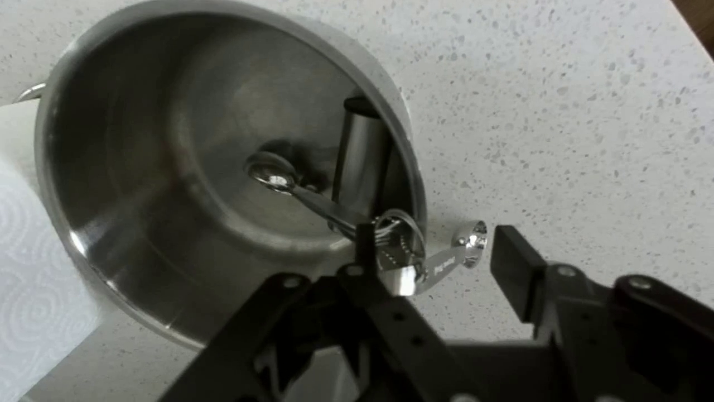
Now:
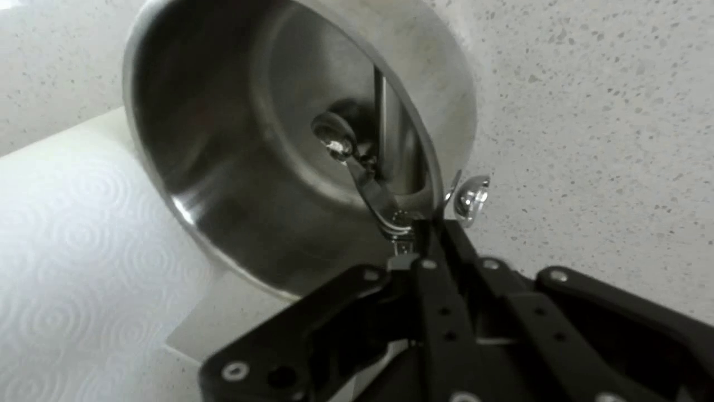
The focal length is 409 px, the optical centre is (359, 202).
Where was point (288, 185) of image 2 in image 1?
[214, 235]
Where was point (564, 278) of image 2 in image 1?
on the gripper
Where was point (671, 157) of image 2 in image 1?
hidden
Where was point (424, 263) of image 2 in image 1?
on the gripper
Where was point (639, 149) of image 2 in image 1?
hidden
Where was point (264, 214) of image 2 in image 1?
[180, 264]
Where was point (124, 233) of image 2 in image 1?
[6, 278]
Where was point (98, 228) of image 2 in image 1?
out of view
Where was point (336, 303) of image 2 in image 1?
on the gripper
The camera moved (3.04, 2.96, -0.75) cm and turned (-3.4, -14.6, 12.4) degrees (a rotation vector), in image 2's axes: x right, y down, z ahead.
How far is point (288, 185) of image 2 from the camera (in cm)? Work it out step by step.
Match in image 1: (214, 235)
Lens distortion: small
Corrected for the turn = (214, 235) rotated by (3.4, 14.6, -12.4) degrees = (331, 227)
Shift in x = 331 - 288 = 43 px
Pixels from centre = 331 - 359 = -28 px
Depth = (focal length · move right - pixels from centre · move ahead) / shift = (409 · 3.04 - (-28) · (-0.75)) / 43 = (1243.36 - 21) / 43 = 1222.36 / 43 = 28.4 cm
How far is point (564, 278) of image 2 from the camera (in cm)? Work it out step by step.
Match in image 1: it moves with the camera, so can't triangulate
Estimated depth ≈ 11.7 cm
